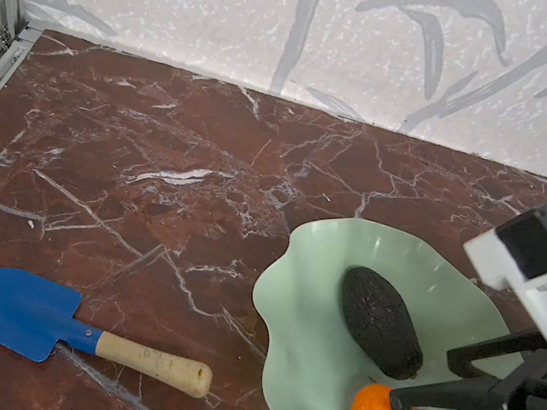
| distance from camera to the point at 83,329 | 313 mm |
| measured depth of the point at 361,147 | 603 mm |
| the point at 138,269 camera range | 374 mm |
